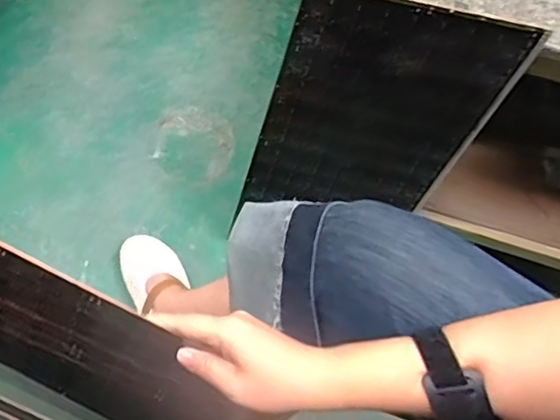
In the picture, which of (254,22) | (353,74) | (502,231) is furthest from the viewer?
(254,22)

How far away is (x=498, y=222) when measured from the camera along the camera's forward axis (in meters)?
0.955

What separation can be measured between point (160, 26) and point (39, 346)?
79.4 centimetres

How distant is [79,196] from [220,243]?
0.842 feet

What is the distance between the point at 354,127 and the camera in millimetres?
756

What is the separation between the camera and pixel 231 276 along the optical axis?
688 millimetres

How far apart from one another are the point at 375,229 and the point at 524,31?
26.8 centimetres

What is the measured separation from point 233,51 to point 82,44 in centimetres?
33.1

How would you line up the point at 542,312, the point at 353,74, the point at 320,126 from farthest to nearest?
the point at 320,126 → the point at 353,74 → the point at 542,312

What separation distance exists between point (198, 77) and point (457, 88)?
24.28 inches

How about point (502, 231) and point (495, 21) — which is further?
point (502, 231)

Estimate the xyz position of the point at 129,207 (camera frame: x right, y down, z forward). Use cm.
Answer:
(-26.3, -0.4, 97.1)

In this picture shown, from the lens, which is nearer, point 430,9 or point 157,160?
point 430,9

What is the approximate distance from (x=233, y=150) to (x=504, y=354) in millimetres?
743

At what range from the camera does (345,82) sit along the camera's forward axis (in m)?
0.694

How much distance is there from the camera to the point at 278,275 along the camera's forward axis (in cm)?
62.3

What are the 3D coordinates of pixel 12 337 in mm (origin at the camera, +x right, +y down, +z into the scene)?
(-301, 144, 621)

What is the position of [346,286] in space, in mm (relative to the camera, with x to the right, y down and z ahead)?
(54, 65, 552)

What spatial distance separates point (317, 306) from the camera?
22.43 inches

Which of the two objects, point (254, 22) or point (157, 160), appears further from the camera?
point (254, 22)

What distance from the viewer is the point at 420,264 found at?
0.529 m

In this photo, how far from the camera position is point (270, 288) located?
2.066 feet

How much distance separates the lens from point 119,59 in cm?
112.6
